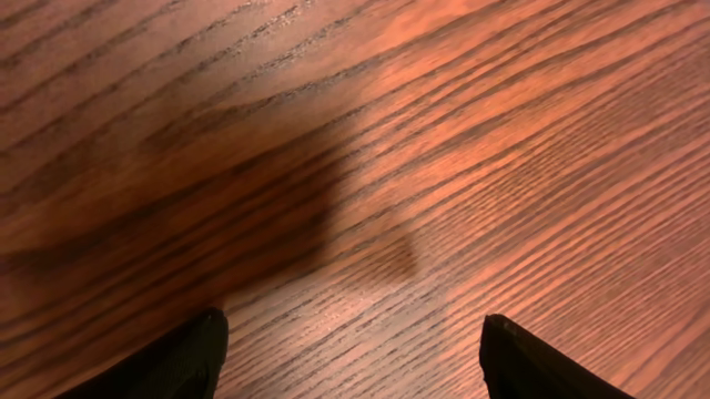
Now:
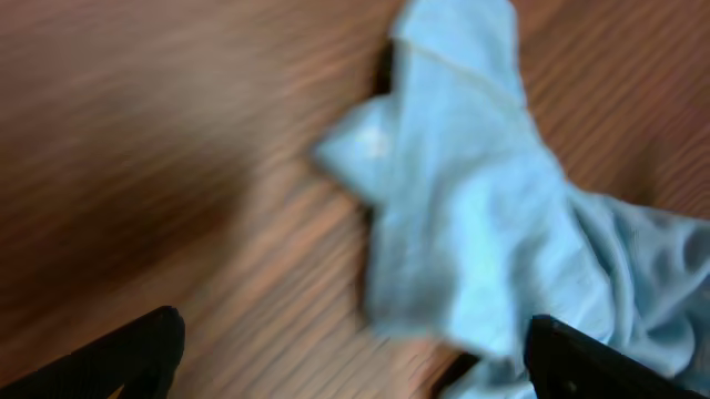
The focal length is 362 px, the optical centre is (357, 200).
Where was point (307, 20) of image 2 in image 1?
out of view
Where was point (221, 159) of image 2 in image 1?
out of view
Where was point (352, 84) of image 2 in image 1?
out of view
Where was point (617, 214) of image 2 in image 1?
out of view
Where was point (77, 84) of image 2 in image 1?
out of view
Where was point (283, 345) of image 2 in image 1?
out of view
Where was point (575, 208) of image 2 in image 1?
out of view
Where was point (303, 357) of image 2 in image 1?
out of view
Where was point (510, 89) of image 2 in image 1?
out of view
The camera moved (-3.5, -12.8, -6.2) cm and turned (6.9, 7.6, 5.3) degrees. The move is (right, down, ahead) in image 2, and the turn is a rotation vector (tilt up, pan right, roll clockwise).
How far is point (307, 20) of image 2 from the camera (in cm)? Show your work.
Match in image 1: out of view, so can't triangulate
Depth by eye ≈ 13.2 cm
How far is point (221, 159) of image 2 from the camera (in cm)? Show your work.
Match in image 1: out of view, so can't triangulate
Depth by eye ≈ 12.3 cm
